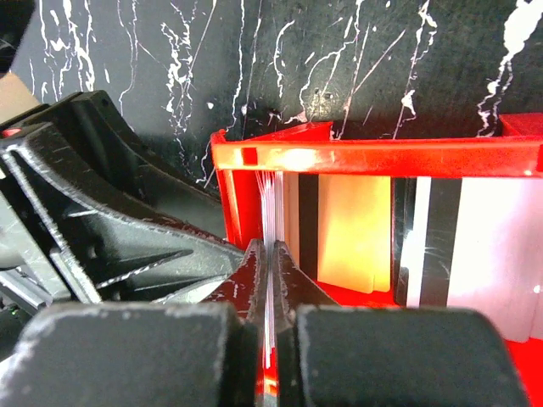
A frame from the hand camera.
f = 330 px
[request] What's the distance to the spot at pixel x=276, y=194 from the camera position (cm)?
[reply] ~14.6 cm
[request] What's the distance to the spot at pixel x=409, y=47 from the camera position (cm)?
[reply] ~15.5 cm
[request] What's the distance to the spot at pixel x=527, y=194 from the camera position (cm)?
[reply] ~14.0 cm
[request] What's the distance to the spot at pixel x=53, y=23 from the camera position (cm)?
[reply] ~26.8 cm
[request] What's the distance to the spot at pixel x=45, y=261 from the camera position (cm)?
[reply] ~15.3 cm
